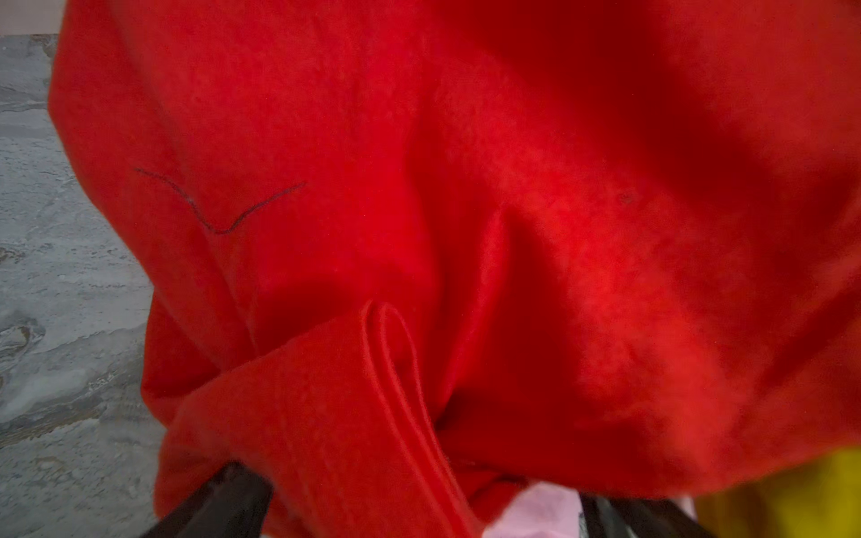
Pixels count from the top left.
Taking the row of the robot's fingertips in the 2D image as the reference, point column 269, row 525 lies below it.
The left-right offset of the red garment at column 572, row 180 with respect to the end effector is 3.7 cm to the right.
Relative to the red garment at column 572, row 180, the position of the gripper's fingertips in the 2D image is lower.
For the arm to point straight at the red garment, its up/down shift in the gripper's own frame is 7.4 cm up.
